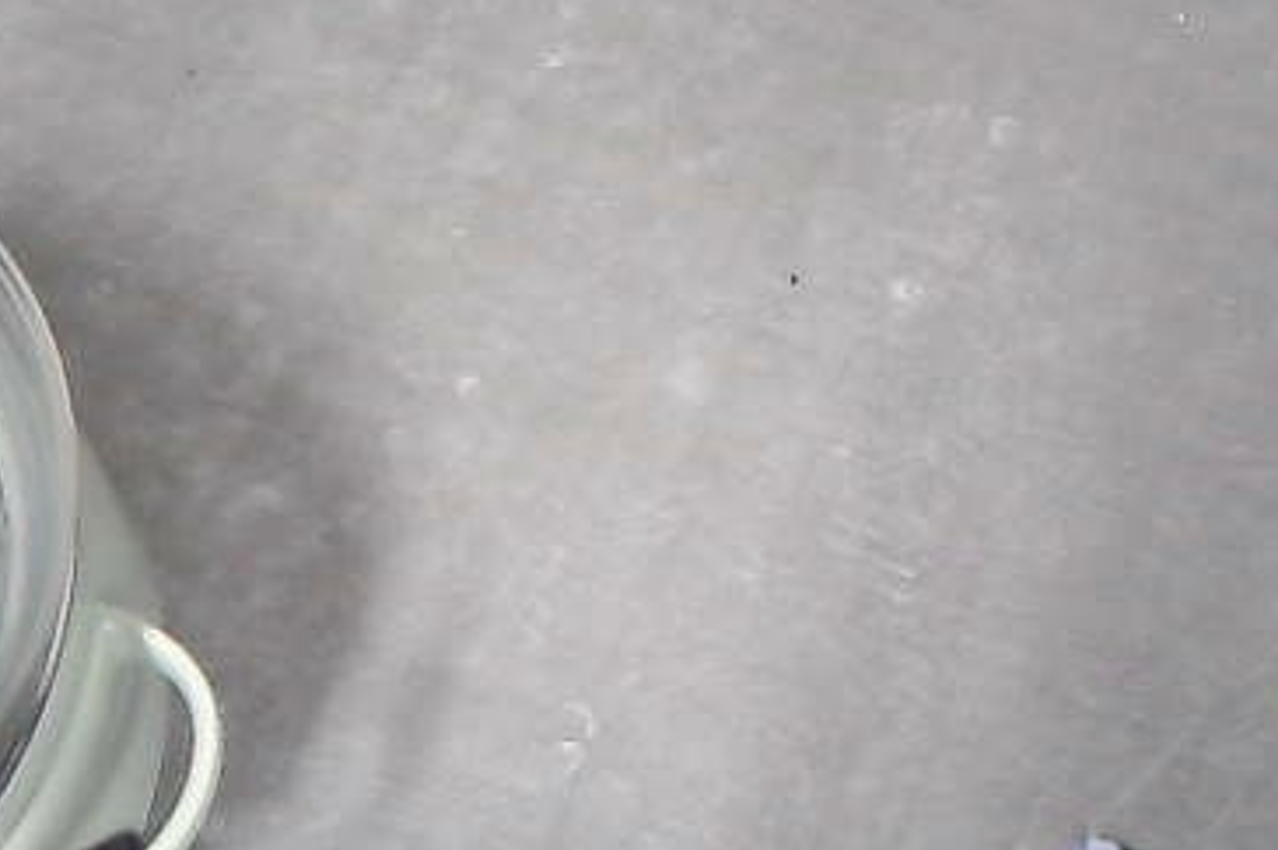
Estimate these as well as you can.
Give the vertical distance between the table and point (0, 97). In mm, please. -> 0
